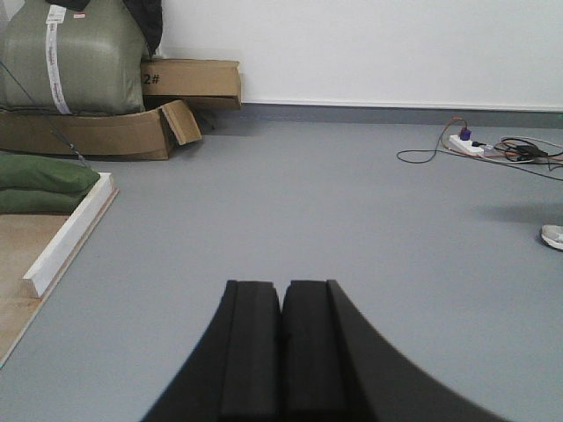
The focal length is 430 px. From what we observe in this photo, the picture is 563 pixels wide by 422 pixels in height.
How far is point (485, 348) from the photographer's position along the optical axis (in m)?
1.222

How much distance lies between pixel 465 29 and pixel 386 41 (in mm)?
408

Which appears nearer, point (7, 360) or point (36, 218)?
point (7, 360)

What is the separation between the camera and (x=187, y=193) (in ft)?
6.219

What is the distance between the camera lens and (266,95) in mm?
2562

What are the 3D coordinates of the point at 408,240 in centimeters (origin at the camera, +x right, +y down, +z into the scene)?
(47.5, 16.9, 164.3)

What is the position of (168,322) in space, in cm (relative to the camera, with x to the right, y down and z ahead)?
(-33.1, 37.1, 127.9)

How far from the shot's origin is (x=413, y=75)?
8.075ft

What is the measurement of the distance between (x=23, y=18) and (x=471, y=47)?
221.2 centimetres

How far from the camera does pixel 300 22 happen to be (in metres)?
2.330

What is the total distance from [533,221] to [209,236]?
1288 mm

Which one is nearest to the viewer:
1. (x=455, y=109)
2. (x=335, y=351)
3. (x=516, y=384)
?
(x=335, y=351)

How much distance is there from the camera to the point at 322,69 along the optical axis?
8.076 ft

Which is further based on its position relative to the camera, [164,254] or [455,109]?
[455,109]

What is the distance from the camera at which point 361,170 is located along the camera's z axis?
2115 millimetres

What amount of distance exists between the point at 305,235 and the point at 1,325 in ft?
3.282

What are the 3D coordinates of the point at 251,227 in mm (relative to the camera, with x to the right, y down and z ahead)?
(-120, 124, 1694)

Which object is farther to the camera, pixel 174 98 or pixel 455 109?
pixel 455 109

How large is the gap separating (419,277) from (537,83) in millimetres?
1651

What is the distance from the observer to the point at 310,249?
5.197ft

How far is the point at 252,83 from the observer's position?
2528 millimetres

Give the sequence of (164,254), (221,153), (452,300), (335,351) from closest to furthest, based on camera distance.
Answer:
(335,351)
(452,300)
(164,254)
(221,153)

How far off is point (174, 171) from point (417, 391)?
2.057 meters
